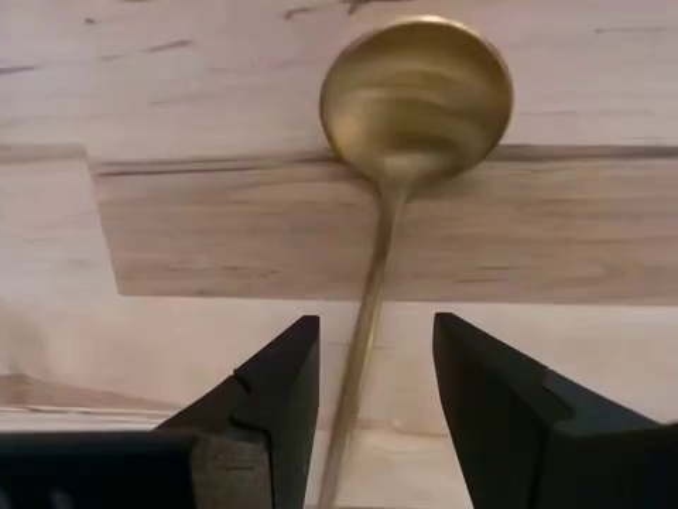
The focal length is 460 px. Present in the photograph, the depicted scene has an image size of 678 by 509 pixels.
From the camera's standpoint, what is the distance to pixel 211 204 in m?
0.12

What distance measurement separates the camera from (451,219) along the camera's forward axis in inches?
4.66

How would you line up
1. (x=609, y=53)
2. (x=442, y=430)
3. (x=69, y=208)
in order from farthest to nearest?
1. (x=442, y=430)
2. (x=69, y=208)
3. (x=609, y=53)

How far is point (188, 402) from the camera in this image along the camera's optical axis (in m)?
0.15

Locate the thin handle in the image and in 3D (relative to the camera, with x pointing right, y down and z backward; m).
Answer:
(366, 340), at (0.008, 0.025, -0.136)

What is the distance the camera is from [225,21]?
100 millimetres

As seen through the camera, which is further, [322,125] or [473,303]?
[473,303]

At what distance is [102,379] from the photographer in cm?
14.8

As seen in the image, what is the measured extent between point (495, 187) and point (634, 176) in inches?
1.32

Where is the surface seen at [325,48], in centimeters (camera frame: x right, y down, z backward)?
(-0.3, -4.6, -10.2)

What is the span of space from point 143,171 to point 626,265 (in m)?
0.13

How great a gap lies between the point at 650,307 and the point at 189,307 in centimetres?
13.0

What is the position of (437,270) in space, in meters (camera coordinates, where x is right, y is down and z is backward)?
(0.027, 0.004, -0.125)

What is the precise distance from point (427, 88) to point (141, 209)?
7.8cm

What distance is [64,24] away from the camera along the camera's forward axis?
0.334ft

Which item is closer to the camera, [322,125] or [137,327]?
[322,125]

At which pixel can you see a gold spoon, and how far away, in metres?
(417, 92), 0.100 metres

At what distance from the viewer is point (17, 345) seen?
14.3cm

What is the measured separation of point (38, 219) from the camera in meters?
0.12
